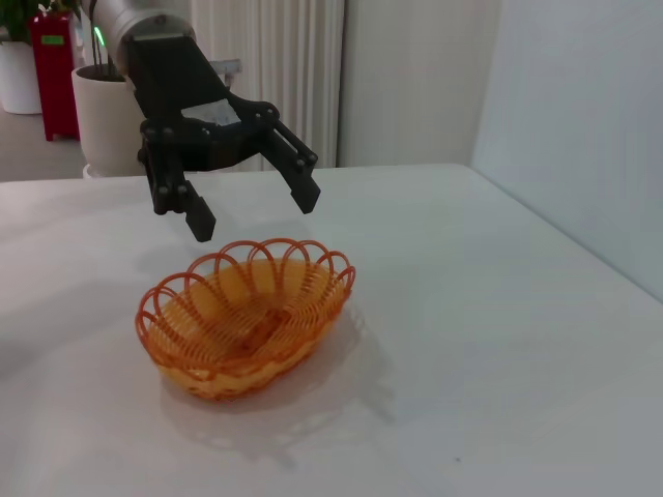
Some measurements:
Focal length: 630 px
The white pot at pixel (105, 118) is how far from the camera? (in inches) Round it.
77 inches
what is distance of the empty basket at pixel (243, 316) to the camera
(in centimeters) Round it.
47 centimeters
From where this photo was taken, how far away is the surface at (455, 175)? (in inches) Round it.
32 inches
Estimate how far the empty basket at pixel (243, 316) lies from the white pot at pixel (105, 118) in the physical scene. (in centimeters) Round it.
167 centimeters
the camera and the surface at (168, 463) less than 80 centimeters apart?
Yes
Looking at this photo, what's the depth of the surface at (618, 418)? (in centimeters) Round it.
41 centimeters
